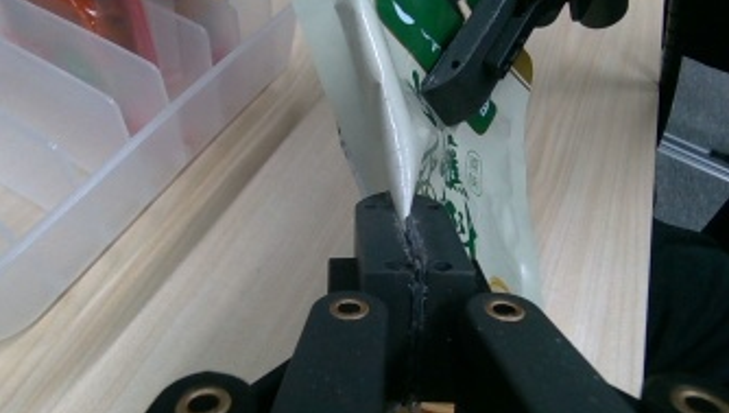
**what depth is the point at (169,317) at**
19 cm

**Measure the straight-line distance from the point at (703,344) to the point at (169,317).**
31 cm

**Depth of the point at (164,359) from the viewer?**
18 cm

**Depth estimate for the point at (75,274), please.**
18 cm

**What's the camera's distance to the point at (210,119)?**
22 cm

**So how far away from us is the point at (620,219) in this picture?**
26 cm

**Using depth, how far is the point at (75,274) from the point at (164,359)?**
5 cm

